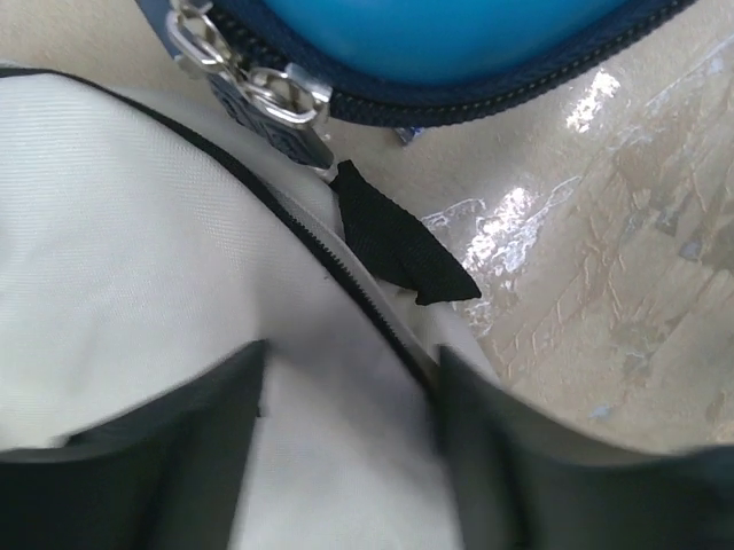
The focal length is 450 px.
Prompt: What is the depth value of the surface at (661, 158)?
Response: ~16.7cm

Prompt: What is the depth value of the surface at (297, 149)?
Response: ~8.3cm

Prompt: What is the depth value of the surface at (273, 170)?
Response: ~14.7cm

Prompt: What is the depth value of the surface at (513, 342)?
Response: ~18.4cm

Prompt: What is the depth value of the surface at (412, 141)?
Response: ~16.7cm

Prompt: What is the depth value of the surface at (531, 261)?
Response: ~17.7cm

